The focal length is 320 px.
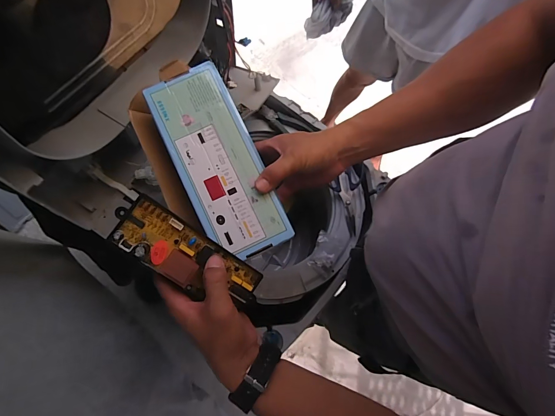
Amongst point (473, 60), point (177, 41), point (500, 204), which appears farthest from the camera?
point (177, 41)

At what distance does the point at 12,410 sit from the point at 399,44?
0.925 metres

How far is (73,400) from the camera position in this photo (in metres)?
0.352

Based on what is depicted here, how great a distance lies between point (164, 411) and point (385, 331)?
355 mm

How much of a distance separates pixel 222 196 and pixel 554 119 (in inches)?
11.87

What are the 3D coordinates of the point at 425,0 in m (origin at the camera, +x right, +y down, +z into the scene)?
(0.294, -0.415, 0.652)

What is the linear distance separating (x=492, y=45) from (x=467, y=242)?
219 millimetres

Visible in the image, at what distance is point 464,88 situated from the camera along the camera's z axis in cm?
35.9

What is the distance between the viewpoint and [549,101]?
0.234 meters

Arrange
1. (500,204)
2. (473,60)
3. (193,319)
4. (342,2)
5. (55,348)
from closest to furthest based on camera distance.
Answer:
(500,204) < (193,319) < (473,60) < (55,348) < (342,2)

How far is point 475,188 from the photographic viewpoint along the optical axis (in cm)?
28.9

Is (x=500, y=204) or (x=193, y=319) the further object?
(x=193, y=319)

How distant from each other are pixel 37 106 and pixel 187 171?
1.209 feet

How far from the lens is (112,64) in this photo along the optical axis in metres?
0.540

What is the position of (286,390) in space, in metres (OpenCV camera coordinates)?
(0.008, 0.188, 0.326)

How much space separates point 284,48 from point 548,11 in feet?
4.849

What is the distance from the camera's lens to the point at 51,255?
655mm

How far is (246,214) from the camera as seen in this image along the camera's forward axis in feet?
1.256

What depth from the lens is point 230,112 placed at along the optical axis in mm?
398

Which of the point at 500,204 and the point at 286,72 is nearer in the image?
the point at 500,204

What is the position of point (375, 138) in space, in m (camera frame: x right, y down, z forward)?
(0.117, -0.084, 0.392)

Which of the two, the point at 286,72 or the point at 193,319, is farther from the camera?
the point at 286,72

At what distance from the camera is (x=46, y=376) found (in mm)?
351
